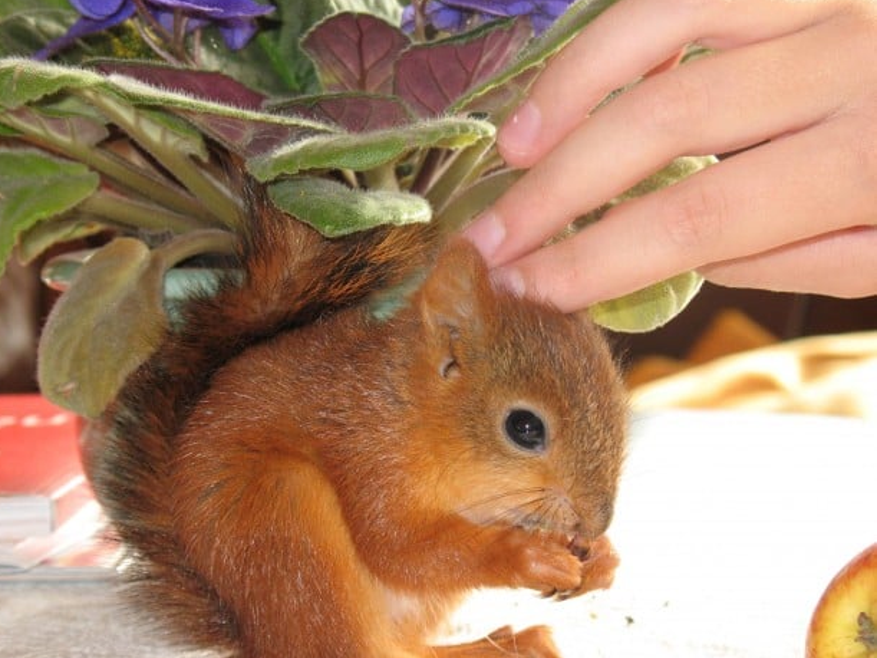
Q: how wide the plant stem located at (112, 167) is in cm?
A: 0.5
Q: Which one is farther, camera-wise: the baby squirrel located at (363, 463) or the fuzzy green leaf located at (368, 147)?
A: baby squirrel
Q: the depth at the plant stem located at (112, 167) in cm?
A: 40.0
